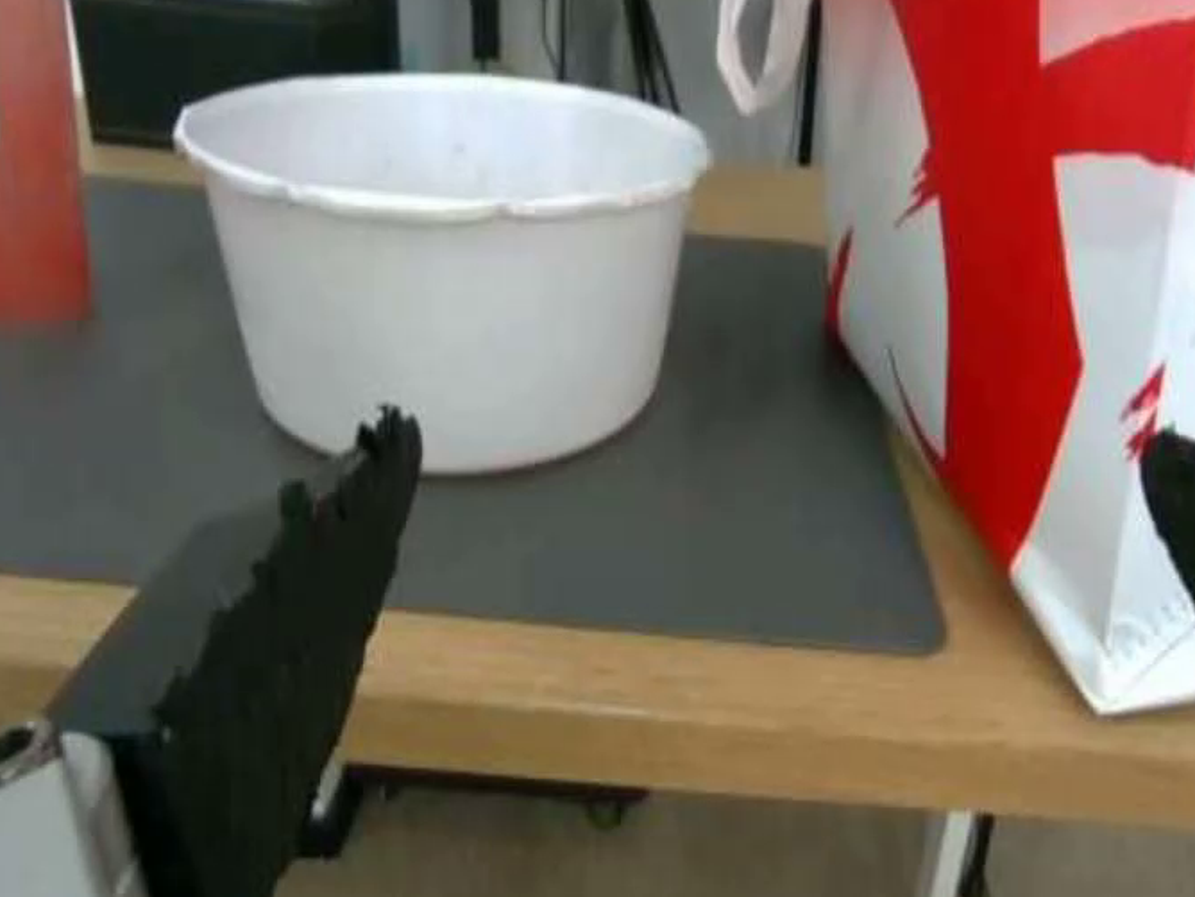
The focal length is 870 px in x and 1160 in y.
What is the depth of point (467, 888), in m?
1.201
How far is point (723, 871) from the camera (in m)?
1.263
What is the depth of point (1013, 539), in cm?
29.8
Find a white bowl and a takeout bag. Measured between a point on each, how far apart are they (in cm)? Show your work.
White bowl: pixel (453, 249), depth ≈ 30.5 cm
Takeout bag: pixel (1192, 85), depth ≈ 23.0 cm
Offset in the image plane ≈ 22.1 cm
Depth offset = 30.5 - 23.0 = 7.5 cm
Straight-line distance = √(offset in the image plane² + depth offset²) = √(22.1² + 7.5²) = 23.3 cm
